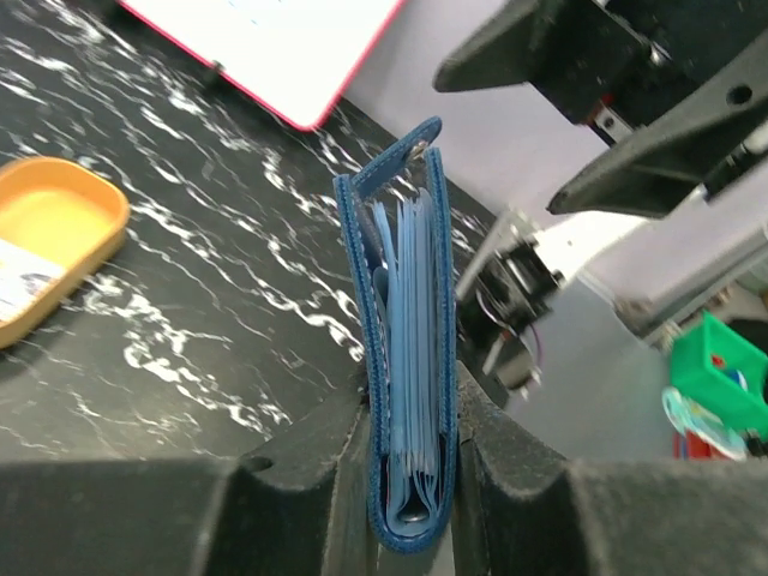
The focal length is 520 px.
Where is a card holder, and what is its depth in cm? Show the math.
Location: (408, 384)
Edges: (363, 341), (455, 332)
Apparent size = √((455 − 363)² + (341 − 332)²) = 92 px
Actual size ≈ 1.8 cm
Distance = focal length × actual size / apparent size = 520 × 1.8 / 92 = 10.2 cm
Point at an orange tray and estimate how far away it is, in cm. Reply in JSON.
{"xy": [45, 204], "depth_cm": 48.3}
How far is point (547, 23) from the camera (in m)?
0.240
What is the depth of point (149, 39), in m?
0.687
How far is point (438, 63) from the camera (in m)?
0.769
